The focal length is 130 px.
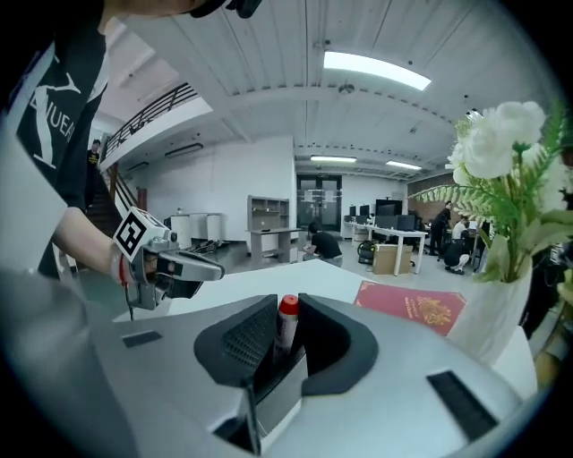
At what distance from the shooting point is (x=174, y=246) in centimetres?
21.7

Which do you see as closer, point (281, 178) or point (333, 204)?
point (281, 178)

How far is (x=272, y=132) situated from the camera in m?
2.716

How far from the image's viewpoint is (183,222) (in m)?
2.475

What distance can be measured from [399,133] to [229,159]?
13.179ft

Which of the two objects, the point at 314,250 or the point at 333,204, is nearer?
the point at 314,250

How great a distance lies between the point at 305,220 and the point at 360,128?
10.178ft

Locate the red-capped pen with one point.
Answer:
(287, 311)

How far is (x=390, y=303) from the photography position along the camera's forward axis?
22.3 cm

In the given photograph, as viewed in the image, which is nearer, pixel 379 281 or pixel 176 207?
pixel 379 281

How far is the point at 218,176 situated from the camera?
3017mm

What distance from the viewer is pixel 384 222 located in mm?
2290

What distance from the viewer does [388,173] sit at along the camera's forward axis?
13.680 ft

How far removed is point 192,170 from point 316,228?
350.7 cm

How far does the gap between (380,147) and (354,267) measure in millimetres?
3214

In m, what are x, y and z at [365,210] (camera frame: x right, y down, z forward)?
(2.114, -0.478, 3.312)

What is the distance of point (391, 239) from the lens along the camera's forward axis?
274.9cm

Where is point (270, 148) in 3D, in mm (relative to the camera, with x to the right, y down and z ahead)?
(-364, -1853, 2839)
